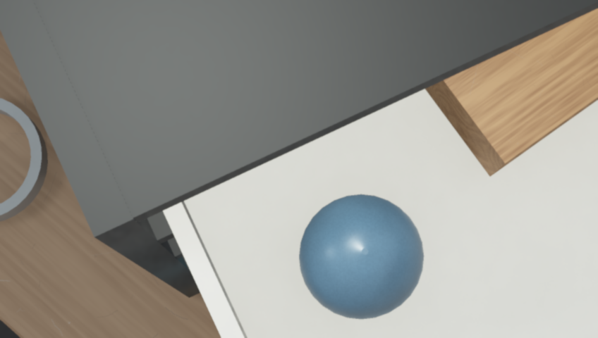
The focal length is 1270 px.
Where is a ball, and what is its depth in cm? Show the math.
Location: (361, 256)
Edge pixels: (317, 212), (405, 300)
Size in the image = sqrt((405 - 317)^2 + (300 - 212)^2) = 124 px
True size: about 5.1 cm
Distance = focal length * true size / size in the image = 1270 * 5.1 / 124 = 52.2 cm
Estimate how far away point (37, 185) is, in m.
0.923
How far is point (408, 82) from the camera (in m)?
0.479
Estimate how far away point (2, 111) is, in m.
0.929
